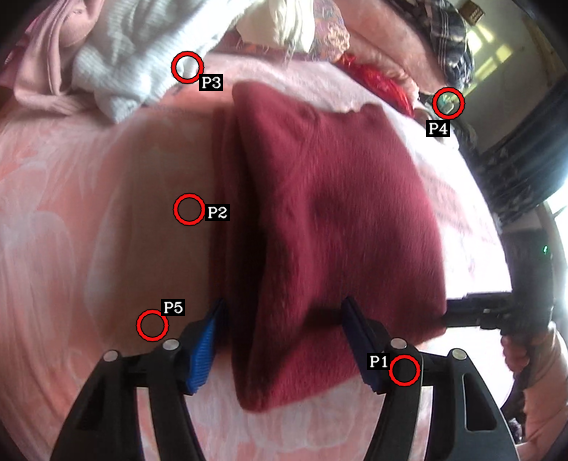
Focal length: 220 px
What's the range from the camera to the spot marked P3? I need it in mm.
214
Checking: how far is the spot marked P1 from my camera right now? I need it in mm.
56
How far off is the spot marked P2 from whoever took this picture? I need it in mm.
172
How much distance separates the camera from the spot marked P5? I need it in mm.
122
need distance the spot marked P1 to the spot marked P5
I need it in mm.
148
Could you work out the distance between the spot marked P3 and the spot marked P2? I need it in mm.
210
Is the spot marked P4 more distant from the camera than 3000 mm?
No.
